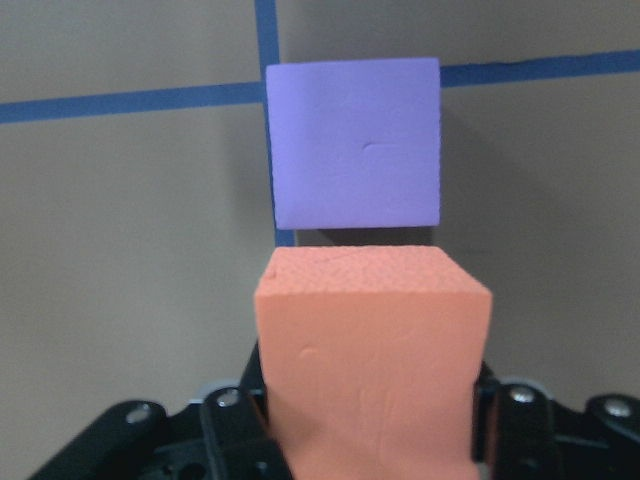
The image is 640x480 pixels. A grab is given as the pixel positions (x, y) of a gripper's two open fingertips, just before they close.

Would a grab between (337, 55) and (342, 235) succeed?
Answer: Yes

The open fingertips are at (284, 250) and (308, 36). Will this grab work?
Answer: Yes

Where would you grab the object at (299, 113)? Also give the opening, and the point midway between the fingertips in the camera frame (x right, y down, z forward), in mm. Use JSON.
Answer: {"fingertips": [[255, 150], [453, 146]], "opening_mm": 82, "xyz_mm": [10, -37, 195]}

